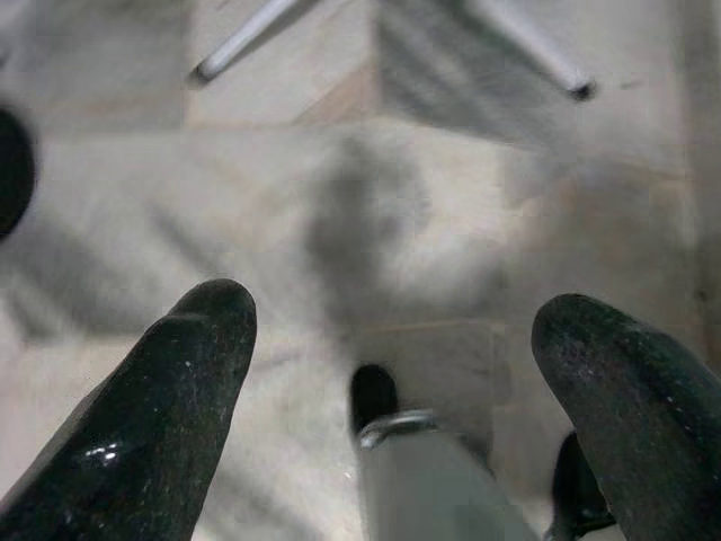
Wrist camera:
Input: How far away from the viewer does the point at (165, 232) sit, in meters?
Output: 0.675 meters.
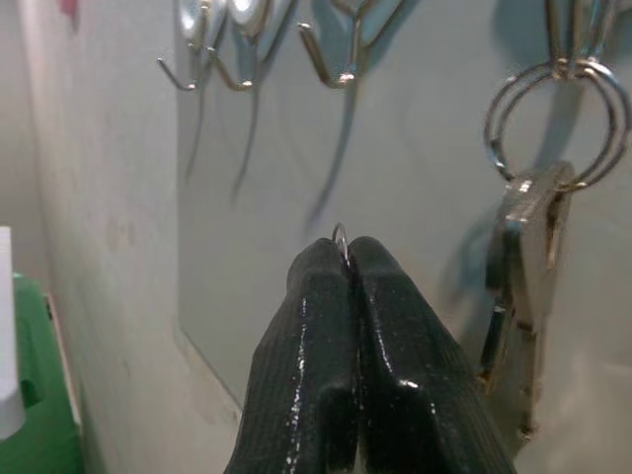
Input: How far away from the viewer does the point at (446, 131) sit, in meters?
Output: 0.093 meters.
